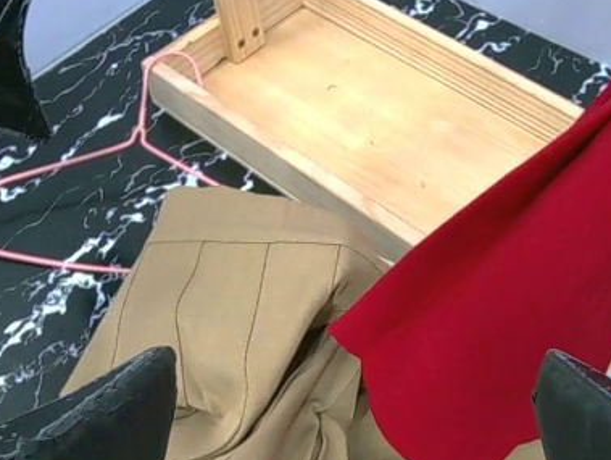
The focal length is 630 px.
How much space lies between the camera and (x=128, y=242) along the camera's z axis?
59.7cm

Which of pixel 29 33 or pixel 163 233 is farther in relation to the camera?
pixel 29 33

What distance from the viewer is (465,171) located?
620mm

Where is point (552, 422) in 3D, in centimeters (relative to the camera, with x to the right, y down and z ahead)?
(5.3, 4.1, 12.8)

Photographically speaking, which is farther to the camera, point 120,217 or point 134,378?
point 120,217

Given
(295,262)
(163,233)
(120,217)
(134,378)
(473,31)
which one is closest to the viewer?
(134,378)

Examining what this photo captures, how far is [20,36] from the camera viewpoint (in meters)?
0.435

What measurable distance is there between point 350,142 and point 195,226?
1.010 feet

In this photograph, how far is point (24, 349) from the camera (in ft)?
1.768

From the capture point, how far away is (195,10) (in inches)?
31.24

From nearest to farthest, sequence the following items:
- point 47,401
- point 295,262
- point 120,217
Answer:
point 295,262 < point 47,401 < point 120,217

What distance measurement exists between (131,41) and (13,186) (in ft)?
0.748

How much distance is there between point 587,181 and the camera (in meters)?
0.218

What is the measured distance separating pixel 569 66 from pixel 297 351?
55.5 centimetres

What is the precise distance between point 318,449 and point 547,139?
0.456 metres

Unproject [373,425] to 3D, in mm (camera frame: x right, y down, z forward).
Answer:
(38, 108, 342)

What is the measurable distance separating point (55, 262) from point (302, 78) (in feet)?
1.045

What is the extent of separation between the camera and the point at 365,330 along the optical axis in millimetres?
274

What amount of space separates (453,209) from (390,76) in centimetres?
18.9

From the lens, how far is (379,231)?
538mm

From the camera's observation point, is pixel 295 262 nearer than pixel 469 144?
Yes

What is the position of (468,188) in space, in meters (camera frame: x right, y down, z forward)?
(0.159, -0.040, 0.609)

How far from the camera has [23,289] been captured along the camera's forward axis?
0.574m
